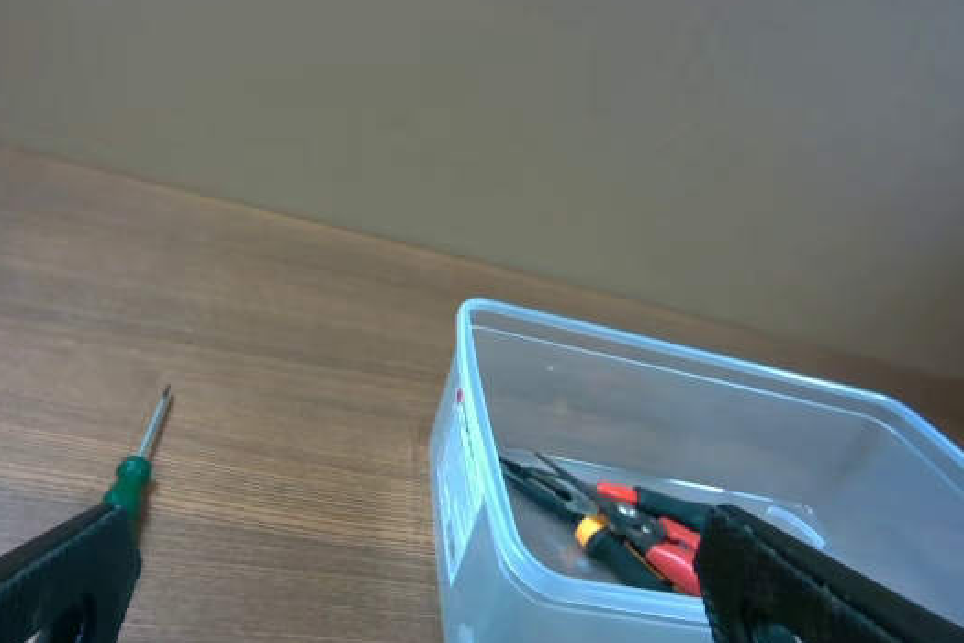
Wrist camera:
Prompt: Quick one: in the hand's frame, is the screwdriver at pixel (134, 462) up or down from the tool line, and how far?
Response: It's 11.1 cm down in the gripper's frame.

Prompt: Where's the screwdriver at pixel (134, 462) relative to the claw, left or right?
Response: The screwdriver at pixel (134, 462)? left.

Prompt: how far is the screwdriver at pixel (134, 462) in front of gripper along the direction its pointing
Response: Approx. 15.2 cm.

